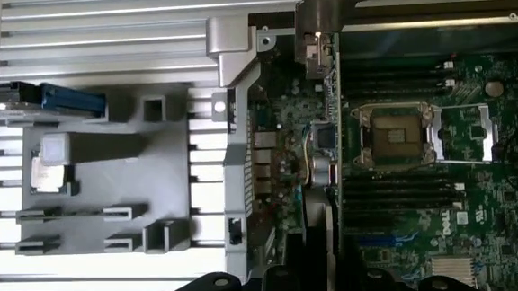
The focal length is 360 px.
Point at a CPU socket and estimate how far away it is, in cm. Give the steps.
Position in the image: (394, 128)
Edges: (359, 137), (428, 134)
Apparent size = √((428 - 359)² + (137 - 134)²) = 69 px
Real size ≈ 7.9 cm
Distance from the camera = focal length · real size / apparent size = 360 · 7.9 / 69 = 41.2 cm
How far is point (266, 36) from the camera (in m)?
0.279
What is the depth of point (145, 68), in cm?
46.3
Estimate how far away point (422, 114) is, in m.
0.405
